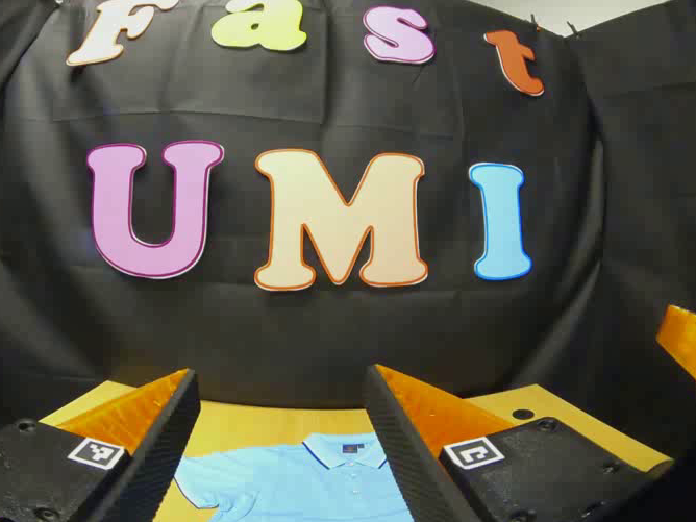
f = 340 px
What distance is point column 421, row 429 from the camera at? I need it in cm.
~10.0 cm
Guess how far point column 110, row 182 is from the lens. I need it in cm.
~52.6 cm
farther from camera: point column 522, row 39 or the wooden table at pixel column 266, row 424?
Point column 522, row 39
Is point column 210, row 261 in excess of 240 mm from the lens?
Yes
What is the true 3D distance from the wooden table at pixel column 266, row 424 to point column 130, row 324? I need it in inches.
~13.9 in
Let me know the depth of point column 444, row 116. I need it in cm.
~67.0 cm
